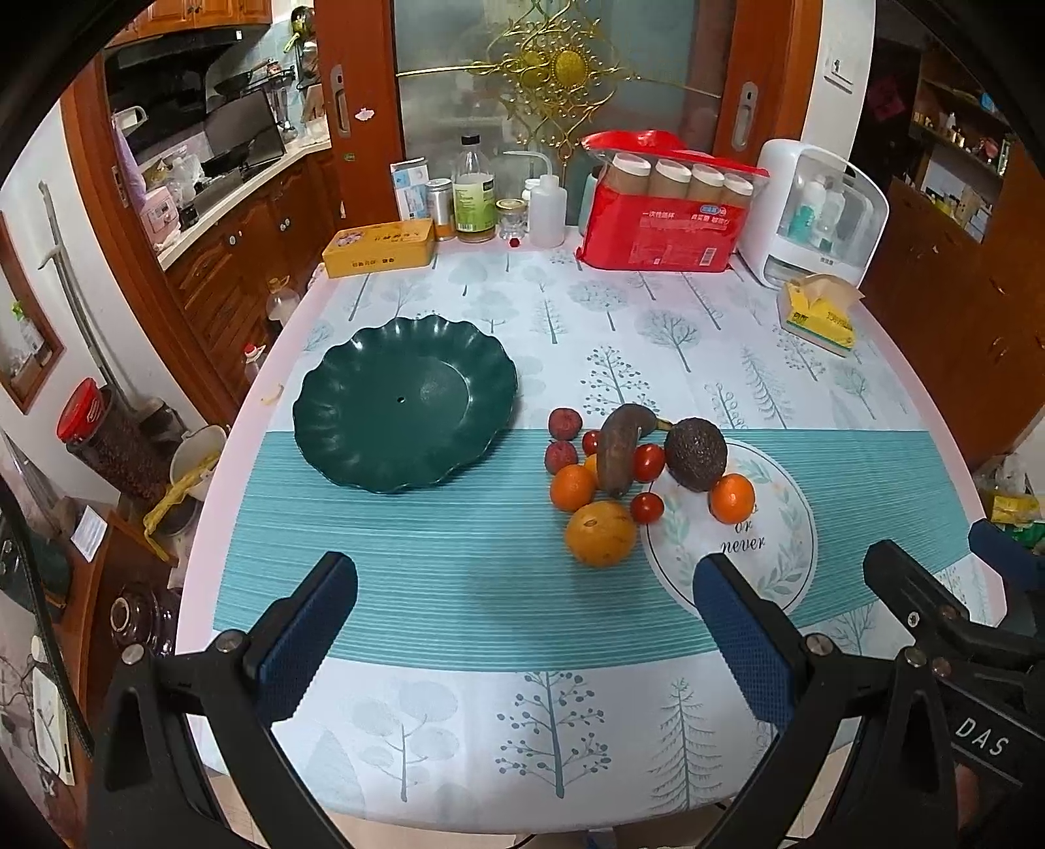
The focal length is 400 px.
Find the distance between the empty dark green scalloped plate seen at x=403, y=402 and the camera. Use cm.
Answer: 40.9 centimeters
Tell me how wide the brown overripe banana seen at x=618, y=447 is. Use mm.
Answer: 33 millimeters
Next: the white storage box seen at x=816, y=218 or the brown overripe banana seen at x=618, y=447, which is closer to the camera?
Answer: the brown overripe banana
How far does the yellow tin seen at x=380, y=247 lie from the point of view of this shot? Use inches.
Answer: 21.9 inches
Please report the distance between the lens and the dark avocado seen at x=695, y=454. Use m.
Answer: 0.324 meters
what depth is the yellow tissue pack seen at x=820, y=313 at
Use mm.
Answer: 479 millimeters
